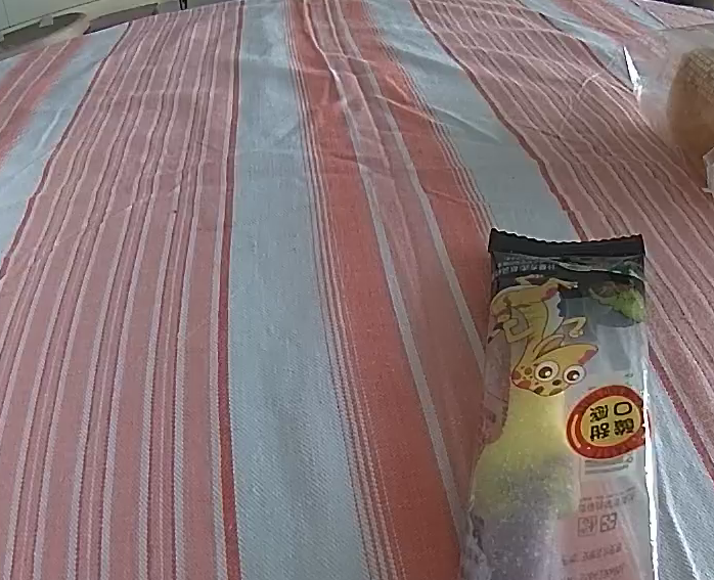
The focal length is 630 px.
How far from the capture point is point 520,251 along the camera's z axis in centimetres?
16.7

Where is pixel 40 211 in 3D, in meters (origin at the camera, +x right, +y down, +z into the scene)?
(-0.117, -0.035, 0.215)

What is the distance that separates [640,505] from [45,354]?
151 mm

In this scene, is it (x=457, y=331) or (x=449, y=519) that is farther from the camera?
(x=457, y=331)

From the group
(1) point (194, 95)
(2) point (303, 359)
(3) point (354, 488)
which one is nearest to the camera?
(3) point (354, 488)

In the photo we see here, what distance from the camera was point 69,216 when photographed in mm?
209

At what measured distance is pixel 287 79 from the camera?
11.14 inches

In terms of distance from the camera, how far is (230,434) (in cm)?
13.5

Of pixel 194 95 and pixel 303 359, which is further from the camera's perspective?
pixel 194 95

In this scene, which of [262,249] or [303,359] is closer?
[303,359]

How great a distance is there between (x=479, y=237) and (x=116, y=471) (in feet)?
0.39

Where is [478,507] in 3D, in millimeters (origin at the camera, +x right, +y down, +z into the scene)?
(24, 42, 115)

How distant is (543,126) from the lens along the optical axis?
0.794 feet

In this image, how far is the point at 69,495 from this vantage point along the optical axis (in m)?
0.12

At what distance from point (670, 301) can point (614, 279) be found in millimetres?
28

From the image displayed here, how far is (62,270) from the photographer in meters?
0.18

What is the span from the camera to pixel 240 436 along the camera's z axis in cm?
13.4

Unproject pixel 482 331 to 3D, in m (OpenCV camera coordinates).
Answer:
(0.031, 0.010, 0.156)

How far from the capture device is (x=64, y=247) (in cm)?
19.5

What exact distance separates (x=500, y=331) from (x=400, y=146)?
0.10 metres

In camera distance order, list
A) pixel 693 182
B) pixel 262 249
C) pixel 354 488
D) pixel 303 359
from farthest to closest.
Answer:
pixel 693 182 → pixel 262 249 → pixel 303 359 → pixel 354 488

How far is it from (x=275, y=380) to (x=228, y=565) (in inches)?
1.86

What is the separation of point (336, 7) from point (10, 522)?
0.35 m
